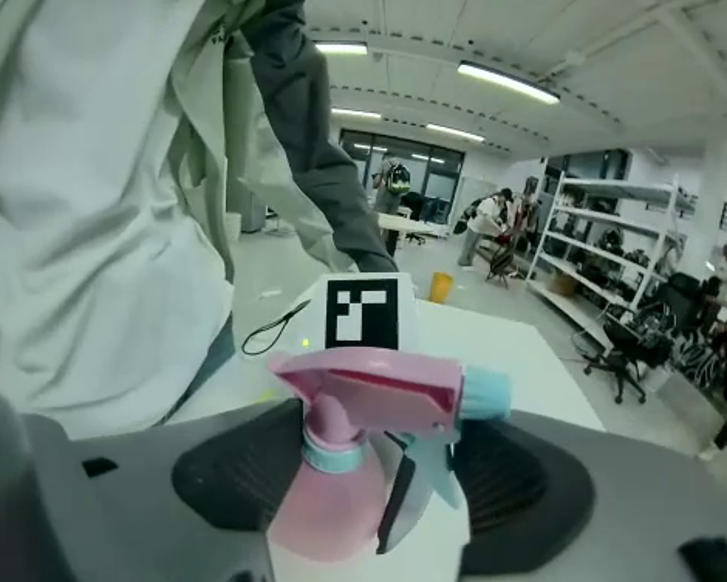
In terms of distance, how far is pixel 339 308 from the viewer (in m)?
0.14

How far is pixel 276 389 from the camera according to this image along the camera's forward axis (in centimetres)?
32.6

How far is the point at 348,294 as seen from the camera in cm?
14.7

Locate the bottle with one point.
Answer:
[319, 503]

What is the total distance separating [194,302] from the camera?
0.752 ft

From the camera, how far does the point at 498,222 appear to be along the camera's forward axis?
120.88 inches

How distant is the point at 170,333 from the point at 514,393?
54.1 centimetres

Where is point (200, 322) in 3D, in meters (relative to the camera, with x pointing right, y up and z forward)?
(-0.191, -0.037, 0.242)

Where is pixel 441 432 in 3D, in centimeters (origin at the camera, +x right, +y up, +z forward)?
(2.4, -4.5, 6.5)

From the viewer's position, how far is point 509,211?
116.89 inches

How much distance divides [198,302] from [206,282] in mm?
26

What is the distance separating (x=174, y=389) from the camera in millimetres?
211

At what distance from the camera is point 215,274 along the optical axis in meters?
0.27

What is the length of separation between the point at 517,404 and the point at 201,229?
0.57m
